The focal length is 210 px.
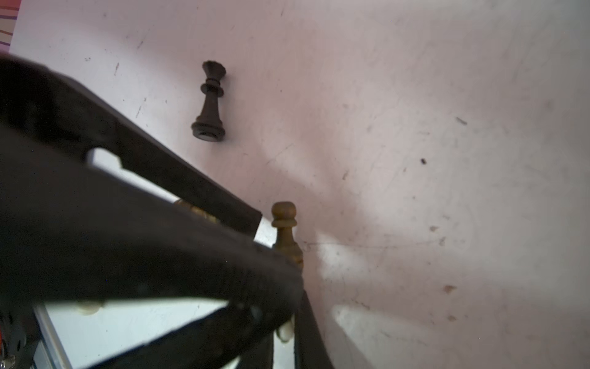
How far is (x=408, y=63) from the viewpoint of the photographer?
8.6 centimetres

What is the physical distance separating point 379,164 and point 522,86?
0.05m

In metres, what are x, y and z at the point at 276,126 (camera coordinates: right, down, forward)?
(-0.005, -0.029, 0.110)

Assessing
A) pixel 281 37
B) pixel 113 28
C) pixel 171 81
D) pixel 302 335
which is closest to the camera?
pixel 302 335

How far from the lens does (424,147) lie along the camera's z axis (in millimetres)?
82

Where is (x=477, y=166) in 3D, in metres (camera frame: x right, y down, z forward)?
(0.070, -0.006, 0.075)

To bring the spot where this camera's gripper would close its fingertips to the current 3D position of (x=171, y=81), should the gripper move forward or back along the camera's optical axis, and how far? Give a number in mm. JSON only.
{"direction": "forward", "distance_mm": 54}

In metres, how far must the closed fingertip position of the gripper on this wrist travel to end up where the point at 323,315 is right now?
0.02

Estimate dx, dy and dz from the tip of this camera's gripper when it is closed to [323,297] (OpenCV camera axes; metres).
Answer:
(0.017, -0.001, 0.001)

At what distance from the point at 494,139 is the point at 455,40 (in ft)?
0.13

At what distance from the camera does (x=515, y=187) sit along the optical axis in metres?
0.07

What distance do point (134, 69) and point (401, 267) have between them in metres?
0.23

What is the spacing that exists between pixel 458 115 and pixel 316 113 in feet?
0.18

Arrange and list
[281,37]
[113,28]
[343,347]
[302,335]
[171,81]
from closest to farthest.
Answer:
1. [302,335]
2. [343,347]
3. [281,37]
4. [171,81]
5. [113,28]

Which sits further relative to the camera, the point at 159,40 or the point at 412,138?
the point at 159,40

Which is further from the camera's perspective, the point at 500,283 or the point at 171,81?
the point at 171,81

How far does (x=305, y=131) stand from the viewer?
0.10 metres

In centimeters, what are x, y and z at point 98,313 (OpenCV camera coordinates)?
(-15.3, 9.9, 16.9)

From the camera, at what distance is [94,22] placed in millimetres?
208

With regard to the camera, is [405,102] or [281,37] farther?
[281,37]

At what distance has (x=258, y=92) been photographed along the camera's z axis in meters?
0.12

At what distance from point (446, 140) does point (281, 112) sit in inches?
2.88

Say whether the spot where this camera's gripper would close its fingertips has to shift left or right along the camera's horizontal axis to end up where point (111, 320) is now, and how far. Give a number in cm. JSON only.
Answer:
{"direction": "left", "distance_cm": 13.6}

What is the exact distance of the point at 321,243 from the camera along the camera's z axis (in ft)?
0.32

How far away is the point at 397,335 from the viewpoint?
83 millimetres

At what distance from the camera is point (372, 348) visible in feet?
0.28

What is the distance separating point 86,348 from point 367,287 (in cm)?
23.6
